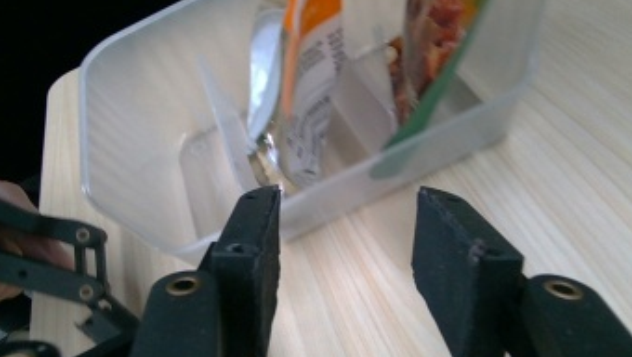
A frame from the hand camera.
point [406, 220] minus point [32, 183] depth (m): -0.88
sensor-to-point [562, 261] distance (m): 0.20
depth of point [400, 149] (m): 0.21
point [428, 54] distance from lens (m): 0.20
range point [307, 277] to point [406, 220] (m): 0.07
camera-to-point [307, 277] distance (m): 0.23
